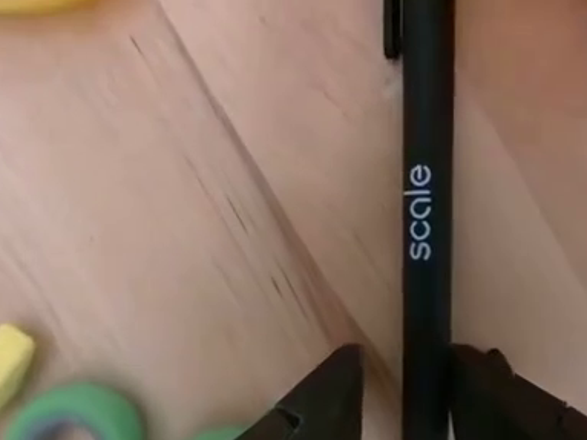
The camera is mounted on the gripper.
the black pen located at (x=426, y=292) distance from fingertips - 2.5 cm
